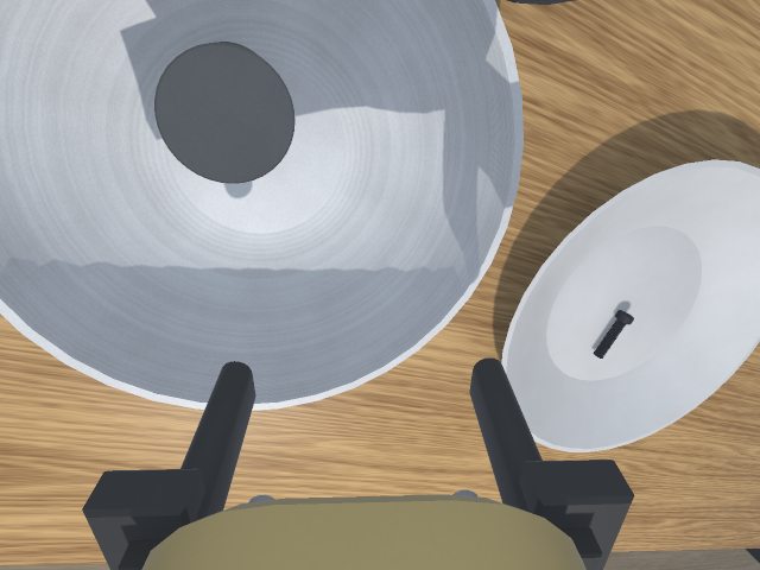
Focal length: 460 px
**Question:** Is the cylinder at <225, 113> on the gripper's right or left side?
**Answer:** Left, no doubt.

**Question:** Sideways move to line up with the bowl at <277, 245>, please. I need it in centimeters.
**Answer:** From here, 3.4 centimeters left.

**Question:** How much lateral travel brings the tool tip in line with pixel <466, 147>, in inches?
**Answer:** 1.5 inches right.

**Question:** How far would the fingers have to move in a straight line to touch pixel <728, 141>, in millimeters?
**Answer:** About 225 millimeters.

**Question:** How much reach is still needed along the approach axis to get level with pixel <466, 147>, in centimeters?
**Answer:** Approximately 5.5 centimeters.

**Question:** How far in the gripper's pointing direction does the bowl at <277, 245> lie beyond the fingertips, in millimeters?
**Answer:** That'd be 67 millimeters.

